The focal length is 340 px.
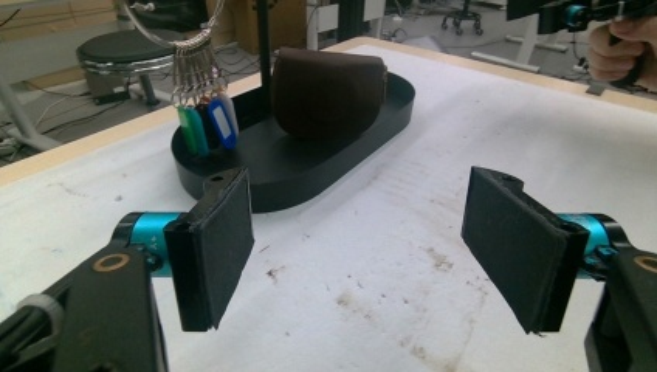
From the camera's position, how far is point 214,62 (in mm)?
286

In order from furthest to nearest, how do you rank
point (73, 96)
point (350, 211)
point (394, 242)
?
1. point (73, 96)
2. point (350, 211)
3. point (394, 242)

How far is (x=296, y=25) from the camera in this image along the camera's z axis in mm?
2527

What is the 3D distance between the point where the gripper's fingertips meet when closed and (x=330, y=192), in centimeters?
17.9

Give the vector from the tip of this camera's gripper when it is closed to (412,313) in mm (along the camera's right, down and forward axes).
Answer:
(42, 70, 90)

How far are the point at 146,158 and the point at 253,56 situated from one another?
2351 mm

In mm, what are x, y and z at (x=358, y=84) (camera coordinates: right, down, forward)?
(28, -94, 310)

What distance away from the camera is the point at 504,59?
2453 mm

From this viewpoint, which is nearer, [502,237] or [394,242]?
[502,237]

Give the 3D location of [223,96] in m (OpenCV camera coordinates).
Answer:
(-0.093, -0.079, 0.299)

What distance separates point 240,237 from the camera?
98 millimetres

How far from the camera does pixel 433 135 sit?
1.223 feet

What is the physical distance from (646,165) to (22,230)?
0.56 m

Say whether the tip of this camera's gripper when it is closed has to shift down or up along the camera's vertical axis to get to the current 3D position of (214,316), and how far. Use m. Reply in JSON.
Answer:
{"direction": "down", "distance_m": 0.023}

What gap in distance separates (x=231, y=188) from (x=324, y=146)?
0.856ft

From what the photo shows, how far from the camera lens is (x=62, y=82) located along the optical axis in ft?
6.44

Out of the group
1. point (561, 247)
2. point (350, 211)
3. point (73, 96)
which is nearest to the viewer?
point (561, 247)

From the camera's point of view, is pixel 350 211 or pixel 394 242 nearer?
pixel 394 242

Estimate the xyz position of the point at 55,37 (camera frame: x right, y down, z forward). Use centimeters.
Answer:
(-112.1, -60.6, 136.7)

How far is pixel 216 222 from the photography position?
80mm

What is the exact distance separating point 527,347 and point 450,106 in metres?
0.32

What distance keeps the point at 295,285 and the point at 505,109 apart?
0.37 m

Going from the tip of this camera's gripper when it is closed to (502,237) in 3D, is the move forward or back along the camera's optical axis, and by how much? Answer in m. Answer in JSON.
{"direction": "back", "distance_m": 0.024}

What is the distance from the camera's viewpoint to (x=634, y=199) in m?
0.29

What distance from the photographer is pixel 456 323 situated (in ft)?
0.65

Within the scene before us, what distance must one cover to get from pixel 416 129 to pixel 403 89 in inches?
2.66
